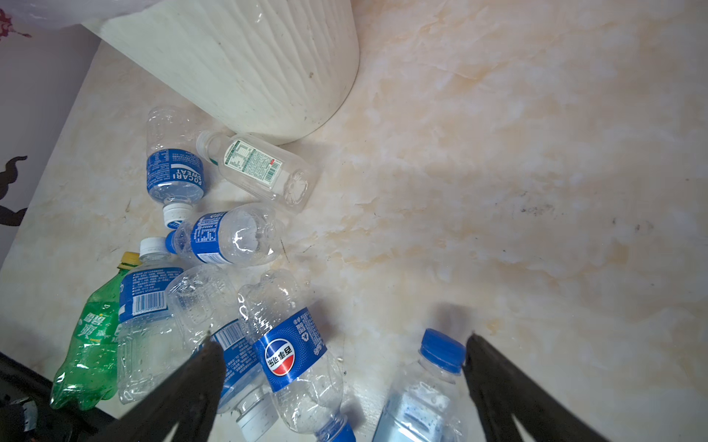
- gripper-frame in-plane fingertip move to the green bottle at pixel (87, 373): 28.2 centimeters to the left, 18.8 centimeters down
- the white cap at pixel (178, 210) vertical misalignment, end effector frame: 5.1 centimeters down
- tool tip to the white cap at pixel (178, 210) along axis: 21.3 centimeters
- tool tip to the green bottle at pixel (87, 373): 35.6 centimeters
